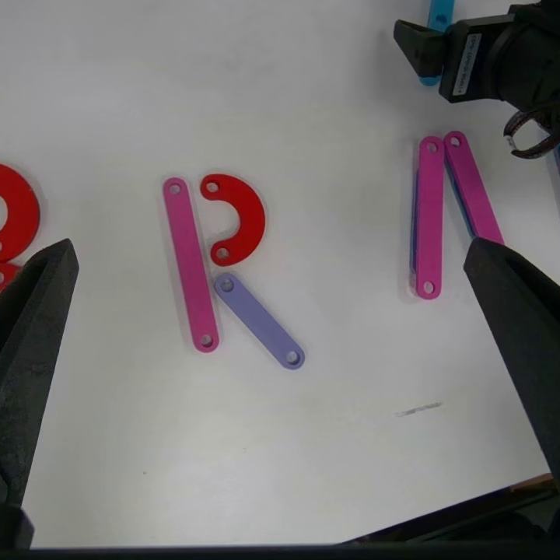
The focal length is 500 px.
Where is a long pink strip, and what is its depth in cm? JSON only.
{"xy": [427, 242], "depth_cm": 38.6}
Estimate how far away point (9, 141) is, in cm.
36.0
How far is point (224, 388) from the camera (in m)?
0.358
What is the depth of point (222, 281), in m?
0.365
